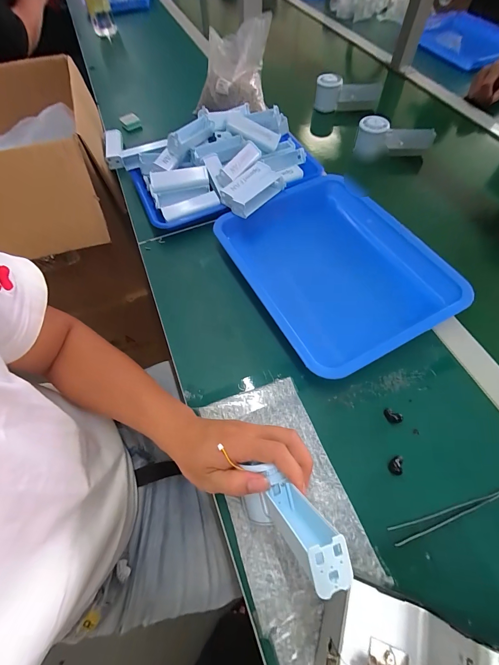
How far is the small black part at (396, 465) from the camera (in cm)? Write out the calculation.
Endpoints: (396, 455), (396, 476)
Physical span ≈ 2.3 cm
Span in pixels = 476 − 455 = 21 px
Focal length ≈ 300 px
Depth = focal length × physical span / span in pixels = 300 × 2.3 / 21 = 32.9 cm
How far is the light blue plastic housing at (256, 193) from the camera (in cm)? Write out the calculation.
Endpoints: (230, 209), (279, 172)
Physical span ≈ 10.3 cm
Span in pixels = √((279 − 230)² + (209 − 172)²) = 61 px
Depth = focal length × physical span / span in pixels = 300 × 10.3 / 61 = 50.7 cm
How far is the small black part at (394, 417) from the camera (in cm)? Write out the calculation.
Endpoints: (383, 412), (402, 421)
Physical span ≈ 2.6 cm
Span in pixels = √((402 − 383)² + (421 − 412)²) = 21 px
Depth = focal length × physical span / span in pixels = 300 × 2.6 / 21 = 37.1 cm
